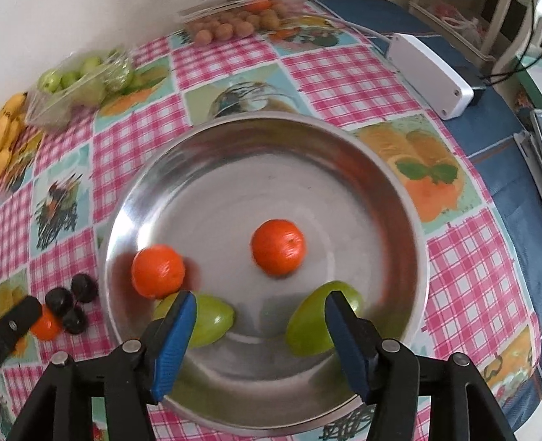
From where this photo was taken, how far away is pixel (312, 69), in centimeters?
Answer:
Approx. 25.3 cm
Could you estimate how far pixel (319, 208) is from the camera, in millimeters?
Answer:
Approx. 196 mm
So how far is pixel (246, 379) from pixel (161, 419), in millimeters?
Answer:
Approx. 83 mm
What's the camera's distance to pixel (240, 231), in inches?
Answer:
Approx. 7.7 in
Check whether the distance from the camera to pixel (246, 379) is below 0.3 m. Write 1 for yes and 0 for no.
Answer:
1
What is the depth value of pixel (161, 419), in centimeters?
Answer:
Approx. 14.4 cm
